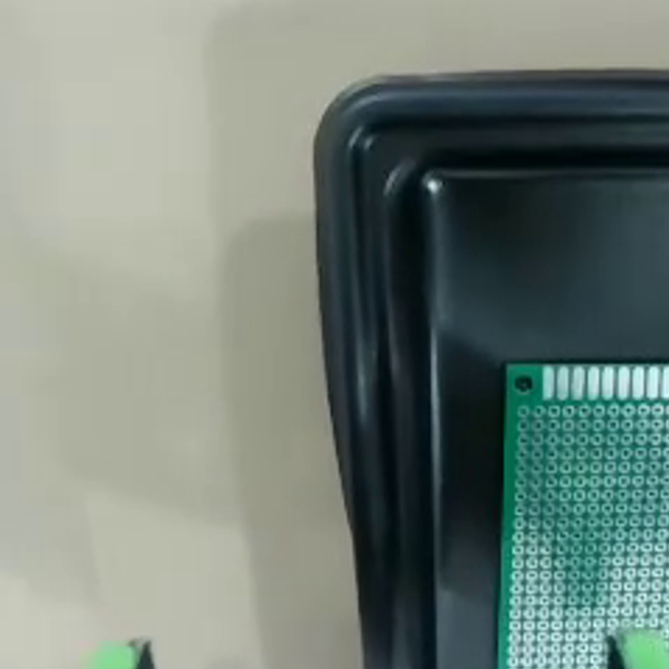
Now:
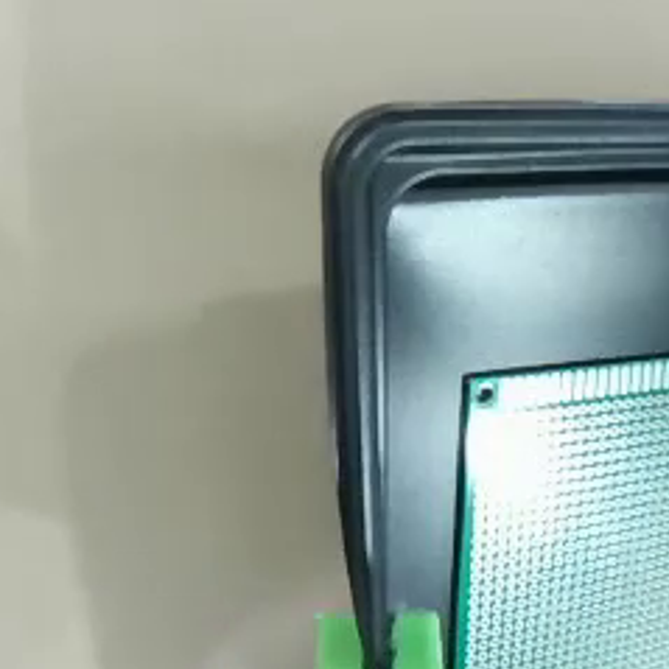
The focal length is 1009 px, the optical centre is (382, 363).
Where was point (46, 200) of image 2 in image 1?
[18, 73]
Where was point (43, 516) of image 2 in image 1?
[11, 415]
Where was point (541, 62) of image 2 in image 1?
out of view
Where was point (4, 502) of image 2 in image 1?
out of view
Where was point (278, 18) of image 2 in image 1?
out of view
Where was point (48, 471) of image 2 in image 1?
[17, 366]
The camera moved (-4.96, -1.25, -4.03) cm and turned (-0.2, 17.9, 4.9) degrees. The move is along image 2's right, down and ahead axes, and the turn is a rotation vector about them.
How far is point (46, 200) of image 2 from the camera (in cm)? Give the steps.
In image 1: (18, 73)
Lens distortion: too large to triangulate
Estimated depth ≈ 16.8 cm
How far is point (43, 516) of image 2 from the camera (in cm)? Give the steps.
In image 1: (11, 415)
Lens distortion: too large to triangulate
Estimated depth ≈ 18.2 cm
